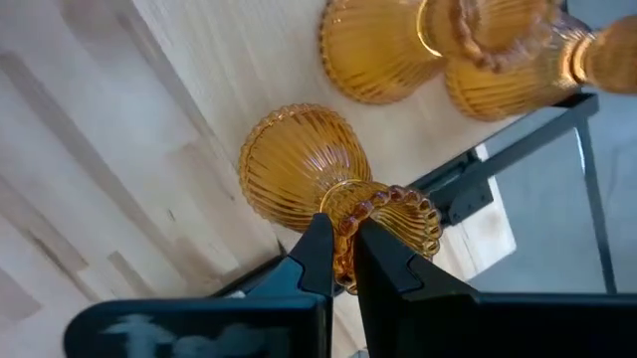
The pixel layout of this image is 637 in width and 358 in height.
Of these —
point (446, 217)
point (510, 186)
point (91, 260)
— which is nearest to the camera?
point (91, 260)

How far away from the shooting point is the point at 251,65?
163 millimetres

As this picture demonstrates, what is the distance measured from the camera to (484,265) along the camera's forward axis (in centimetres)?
42.1

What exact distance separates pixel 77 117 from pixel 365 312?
0.30 m

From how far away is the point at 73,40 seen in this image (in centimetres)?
25.9

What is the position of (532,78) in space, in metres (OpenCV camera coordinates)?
(0.107, -0.048, 0.157)

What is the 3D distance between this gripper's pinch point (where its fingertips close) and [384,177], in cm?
9.4

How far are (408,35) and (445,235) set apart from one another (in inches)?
12.15

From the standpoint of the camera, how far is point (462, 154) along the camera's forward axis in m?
0.21

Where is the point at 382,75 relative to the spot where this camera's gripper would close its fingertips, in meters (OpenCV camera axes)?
(0.022, -0.068, 0.050)

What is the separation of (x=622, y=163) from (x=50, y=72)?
2.20 m

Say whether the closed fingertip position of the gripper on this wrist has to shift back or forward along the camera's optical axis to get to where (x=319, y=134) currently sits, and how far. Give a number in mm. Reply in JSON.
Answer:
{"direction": "forward", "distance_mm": 29}

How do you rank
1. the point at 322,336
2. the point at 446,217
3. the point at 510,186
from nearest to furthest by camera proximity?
the point at 322,336 < the point at 446,217 < the point at 510,186

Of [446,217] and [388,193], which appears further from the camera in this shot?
[446,217]

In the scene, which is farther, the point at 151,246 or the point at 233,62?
the point at 151,246

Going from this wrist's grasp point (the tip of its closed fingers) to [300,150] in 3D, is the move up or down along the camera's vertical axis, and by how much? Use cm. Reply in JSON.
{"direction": "up", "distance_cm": 2.9}

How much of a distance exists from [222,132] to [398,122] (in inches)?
3.93

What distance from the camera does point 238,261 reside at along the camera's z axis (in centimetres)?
34.3

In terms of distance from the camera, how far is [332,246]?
0.267ft

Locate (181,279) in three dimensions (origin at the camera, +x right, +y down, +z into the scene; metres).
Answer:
(-0.140, 0.109, 0.333)

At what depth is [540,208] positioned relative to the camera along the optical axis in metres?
1.54

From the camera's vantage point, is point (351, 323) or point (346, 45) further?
point (351, 323)

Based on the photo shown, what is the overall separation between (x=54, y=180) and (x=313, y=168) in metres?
0.28

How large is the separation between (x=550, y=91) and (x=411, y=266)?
141 millimetres

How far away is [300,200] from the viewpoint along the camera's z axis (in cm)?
13.1

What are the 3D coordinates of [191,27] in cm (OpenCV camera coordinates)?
(-6.0, -7.1, 15.2)

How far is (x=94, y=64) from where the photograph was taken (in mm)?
267
